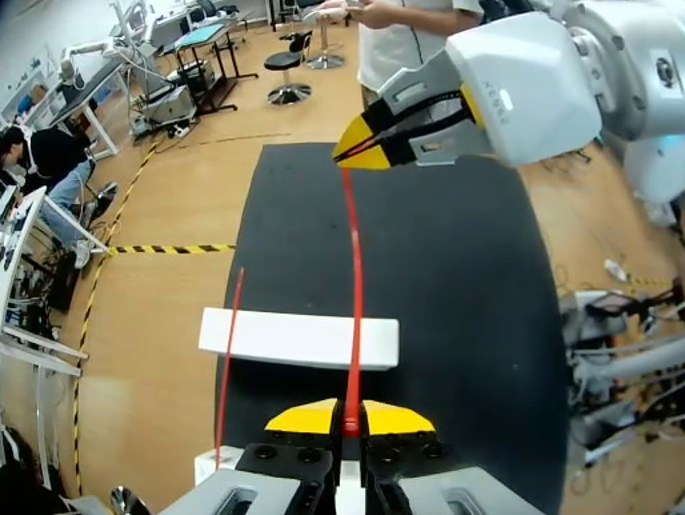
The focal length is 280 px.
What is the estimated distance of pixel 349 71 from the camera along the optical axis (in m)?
2.285

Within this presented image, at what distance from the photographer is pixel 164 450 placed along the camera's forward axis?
3.118ft

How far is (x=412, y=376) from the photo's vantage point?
0.431 m

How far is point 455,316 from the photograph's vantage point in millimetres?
476

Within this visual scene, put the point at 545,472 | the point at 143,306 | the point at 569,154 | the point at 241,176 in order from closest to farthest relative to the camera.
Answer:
the point at 545,472, the point at 143,306, the point at 241,176, the point at 569,154

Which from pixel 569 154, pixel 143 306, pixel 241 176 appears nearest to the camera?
pixel 143 306

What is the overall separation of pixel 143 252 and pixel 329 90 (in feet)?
6.210

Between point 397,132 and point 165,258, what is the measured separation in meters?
1.621

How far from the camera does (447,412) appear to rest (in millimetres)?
399

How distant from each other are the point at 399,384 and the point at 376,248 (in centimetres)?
25.4

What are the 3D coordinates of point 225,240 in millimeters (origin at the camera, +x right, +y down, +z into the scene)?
(-636, -99, 1452)

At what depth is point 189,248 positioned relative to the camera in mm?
1438

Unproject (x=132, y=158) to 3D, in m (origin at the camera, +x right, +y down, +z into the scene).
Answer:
(-1.847, -0.916, 1.871)

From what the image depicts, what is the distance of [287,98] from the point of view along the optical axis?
1.992 m

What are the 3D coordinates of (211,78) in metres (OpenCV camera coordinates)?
(-1.240, -1.712, 2.059)

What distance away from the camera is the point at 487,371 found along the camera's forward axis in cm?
42.8

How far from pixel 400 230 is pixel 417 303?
154 mm

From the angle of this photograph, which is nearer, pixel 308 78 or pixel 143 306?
pixel 143 306

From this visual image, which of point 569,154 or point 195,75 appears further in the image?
point 569,154

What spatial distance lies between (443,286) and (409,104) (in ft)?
1.280

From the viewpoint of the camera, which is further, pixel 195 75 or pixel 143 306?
pixel 195 75

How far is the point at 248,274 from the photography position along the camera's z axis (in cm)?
51.8

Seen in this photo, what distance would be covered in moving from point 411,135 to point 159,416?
1.552 m
